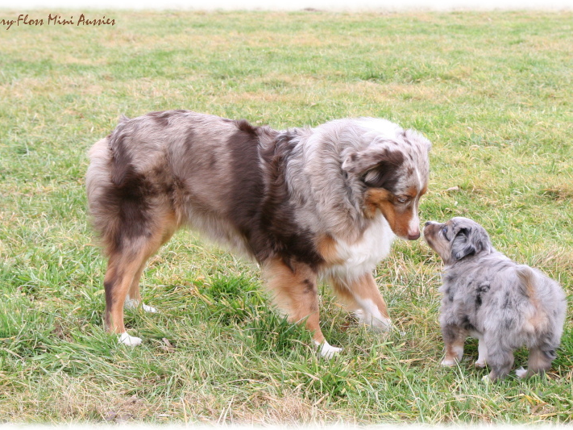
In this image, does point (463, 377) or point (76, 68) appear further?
point (76, 68)

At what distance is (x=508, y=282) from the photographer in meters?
3.60

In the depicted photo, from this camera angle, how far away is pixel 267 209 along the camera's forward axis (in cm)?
426

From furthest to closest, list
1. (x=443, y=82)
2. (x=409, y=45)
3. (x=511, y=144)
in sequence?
1. (x=409, y=45)
2. (x=443, y=82)
3. (x=511, y=144)

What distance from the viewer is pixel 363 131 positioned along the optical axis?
13.9 ft

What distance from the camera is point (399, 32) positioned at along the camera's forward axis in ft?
55.3

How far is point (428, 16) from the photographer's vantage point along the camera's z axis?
19690 mm

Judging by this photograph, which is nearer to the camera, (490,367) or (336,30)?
(490,367)

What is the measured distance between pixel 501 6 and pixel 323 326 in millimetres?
19381

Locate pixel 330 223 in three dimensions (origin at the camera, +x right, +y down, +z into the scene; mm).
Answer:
(294, 54, 4122)

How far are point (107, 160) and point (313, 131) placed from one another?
59.4 inches

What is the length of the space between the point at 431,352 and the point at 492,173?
3.50 m

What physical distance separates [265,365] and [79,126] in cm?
654

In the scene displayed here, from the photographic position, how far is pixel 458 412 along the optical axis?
346 cm

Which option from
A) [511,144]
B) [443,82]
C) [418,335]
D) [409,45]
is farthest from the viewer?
[409,45]

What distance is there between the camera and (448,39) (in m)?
15.6

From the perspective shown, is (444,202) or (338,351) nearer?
(338,351)

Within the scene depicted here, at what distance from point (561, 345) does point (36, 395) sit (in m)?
3.31

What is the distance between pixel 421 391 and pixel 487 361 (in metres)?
0.54

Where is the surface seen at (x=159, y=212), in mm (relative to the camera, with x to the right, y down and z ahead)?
(-917, -17, 4408)

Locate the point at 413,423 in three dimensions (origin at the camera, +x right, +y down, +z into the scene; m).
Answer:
(0.71, 1.17, 3.42)

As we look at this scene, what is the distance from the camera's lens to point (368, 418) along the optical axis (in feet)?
11.5

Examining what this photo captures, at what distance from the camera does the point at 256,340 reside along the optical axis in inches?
167
